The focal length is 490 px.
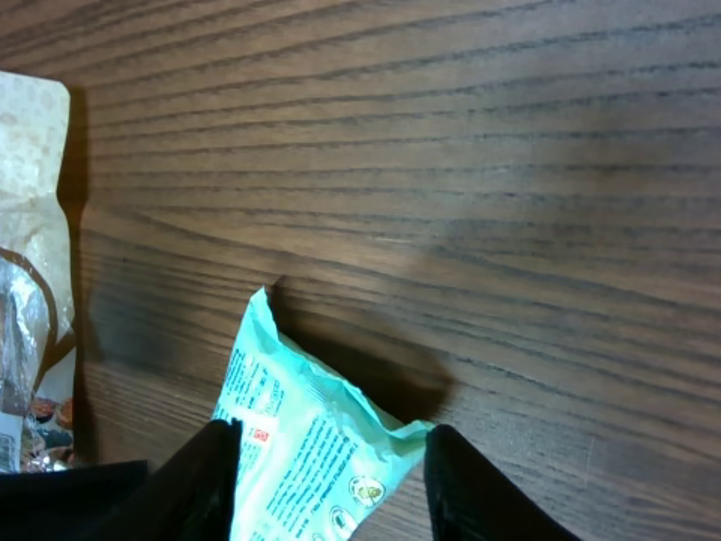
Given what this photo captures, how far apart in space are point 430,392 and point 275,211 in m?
0.085

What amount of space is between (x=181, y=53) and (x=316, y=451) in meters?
0.150

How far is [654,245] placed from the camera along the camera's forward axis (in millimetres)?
137

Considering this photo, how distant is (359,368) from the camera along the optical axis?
0.595 feet

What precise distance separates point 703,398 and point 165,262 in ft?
0.635

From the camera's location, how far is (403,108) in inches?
5.94

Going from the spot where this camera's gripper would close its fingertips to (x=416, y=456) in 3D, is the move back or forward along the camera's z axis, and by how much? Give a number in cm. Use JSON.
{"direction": "forward", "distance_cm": 6.2}

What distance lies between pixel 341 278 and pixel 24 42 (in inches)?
6.79

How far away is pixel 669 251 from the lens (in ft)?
0.445

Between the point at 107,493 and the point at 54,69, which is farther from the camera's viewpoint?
the point at 54,69

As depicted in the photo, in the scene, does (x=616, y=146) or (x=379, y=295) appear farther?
(x=379, y=295)

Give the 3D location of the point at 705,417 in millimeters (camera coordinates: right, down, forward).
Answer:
(98, 42, 144)

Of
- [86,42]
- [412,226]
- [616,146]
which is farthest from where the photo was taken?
[86,42]

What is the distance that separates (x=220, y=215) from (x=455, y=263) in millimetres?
91

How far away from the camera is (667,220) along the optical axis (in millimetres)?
134

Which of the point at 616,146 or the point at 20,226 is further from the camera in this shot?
the point at 20,226

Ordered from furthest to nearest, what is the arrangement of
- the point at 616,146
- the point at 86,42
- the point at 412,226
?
1. the point at 86,42
2. the point at 412,226
3. the point at 616,146

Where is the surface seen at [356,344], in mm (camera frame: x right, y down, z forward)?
(-2, 27, 179)

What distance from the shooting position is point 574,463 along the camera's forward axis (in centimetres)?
16.1

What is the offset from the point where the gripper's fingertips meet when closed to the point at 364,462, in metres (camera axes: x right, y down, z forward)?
(0.006, 0.027, 0.062)

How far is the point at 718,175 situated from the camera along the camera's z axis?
0.417 ft

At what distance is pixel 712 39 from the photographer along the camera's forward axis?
0.120m

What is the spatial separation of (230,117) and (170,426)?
0.483ft

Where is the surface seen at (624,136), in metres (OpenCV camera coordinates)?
(0.070, -0.036, 0.132)

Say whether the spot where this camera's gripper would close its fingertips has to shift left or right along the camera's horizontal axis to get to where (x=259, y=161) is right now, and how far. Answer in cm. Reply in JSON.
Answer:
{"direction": "left", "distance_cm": 3.1}

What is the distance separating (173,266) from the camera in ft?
0.660

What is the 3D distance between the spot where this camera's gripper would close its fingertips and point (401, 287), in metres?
0.080
